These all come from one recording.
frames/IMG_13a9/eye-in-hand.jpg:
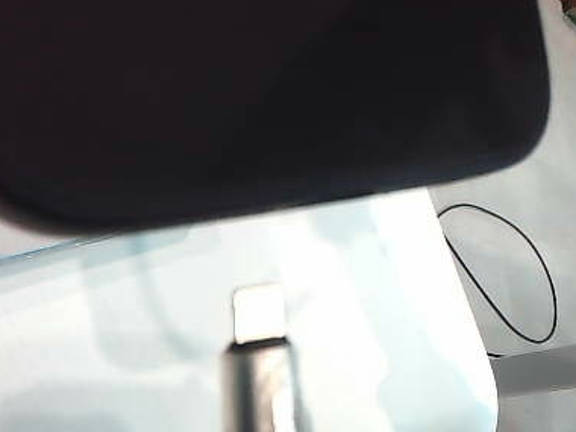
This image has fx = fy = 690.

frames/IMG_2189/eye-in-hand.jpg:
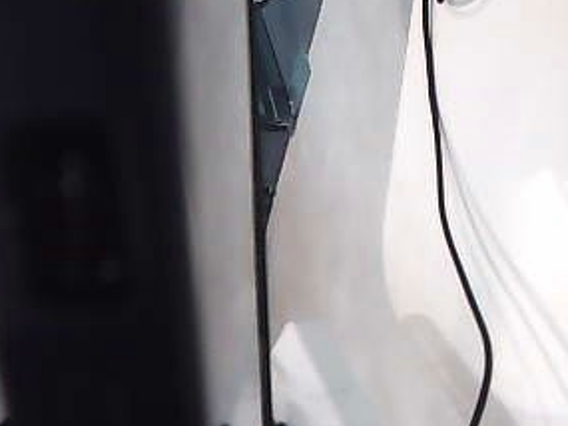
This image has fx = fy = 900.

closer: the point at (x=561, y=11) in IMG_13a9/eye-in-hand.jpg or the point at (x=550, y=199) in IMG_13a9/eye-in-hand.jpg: the point at (x=550, y=199) in IMG_13a9/eye-in-hand.jpg
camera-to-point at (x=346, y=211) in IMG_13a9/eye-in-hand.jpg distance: 39.3 cm
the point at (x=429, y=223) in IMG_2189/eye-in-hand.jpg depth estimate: 49.9 cm
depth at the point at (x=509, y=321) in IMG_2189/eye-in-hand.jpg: 42.4 cm
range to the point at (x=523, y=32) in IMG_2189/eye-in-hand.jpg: 39.2 cm
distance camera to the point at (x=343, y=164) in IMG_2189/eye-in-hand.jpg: 221.3 cm
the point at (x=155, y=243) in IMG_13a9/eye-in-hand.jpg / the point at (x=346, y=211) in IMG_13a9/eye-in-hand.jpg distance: 13.3 cm
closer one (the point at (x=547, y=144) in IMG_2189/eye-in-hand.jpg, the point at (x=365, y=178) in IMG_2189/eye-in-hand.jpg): the point at (x=547, y=144) in IMG_2189/eye-in-hand.jpg
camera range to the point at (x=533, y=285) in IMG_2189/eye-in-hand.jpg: 39.9 cm
